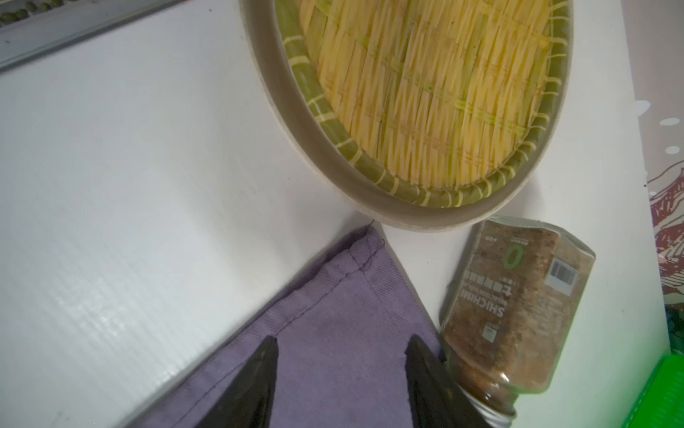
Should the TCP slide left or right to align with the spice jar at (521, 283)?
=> right
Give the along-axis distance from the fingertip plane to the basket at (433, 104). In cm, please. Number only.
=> 8
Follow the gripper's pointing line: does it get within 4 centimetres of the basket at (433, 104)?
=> no
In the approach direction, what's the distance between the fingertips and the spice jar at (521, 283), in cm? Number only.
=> 4
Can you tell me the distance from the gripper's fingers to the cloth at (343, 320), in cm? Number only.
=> 5
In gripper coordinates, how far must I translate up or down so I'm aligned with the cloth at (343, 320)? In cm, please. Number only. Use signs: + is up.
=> -3
